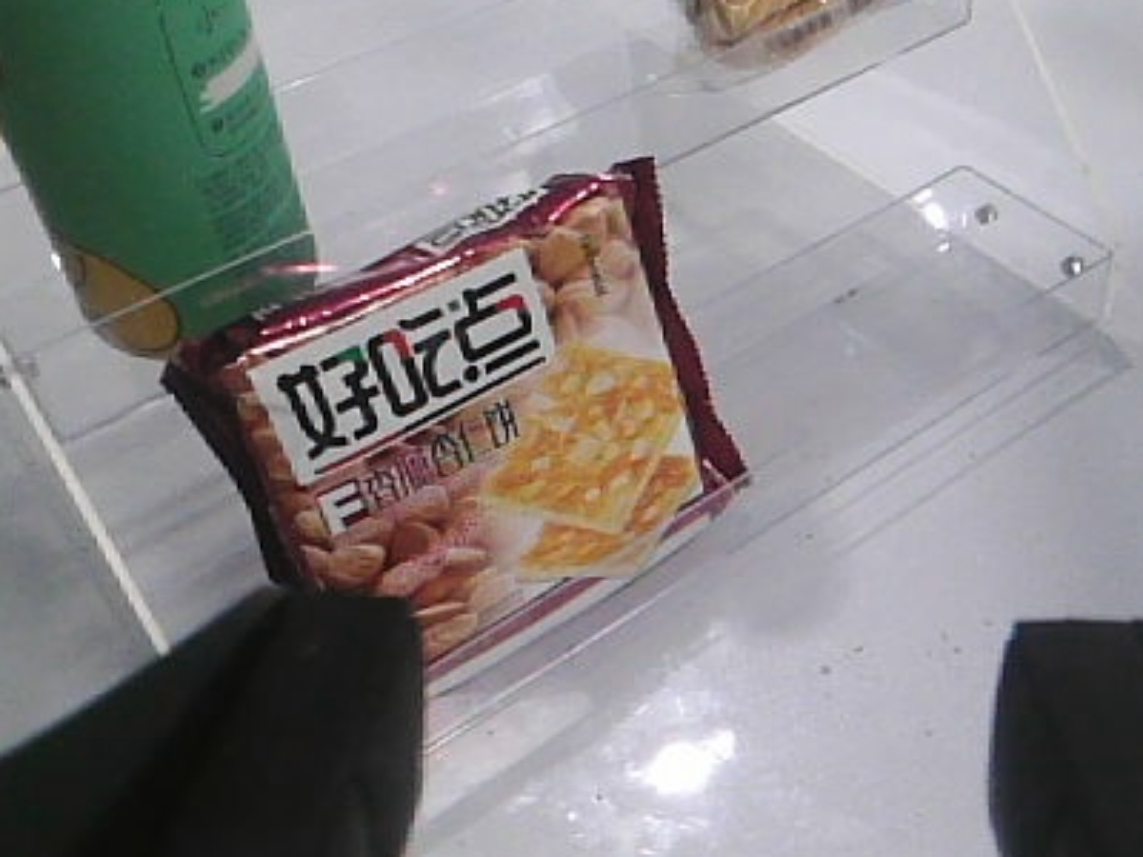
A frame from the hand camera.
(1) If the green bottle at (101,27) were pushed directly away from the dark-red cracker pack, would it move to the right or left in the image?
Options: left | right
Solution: left
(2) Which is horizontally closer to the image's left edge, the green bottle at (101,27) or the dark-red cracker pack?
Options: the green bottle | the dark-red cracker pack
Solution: the green bottle
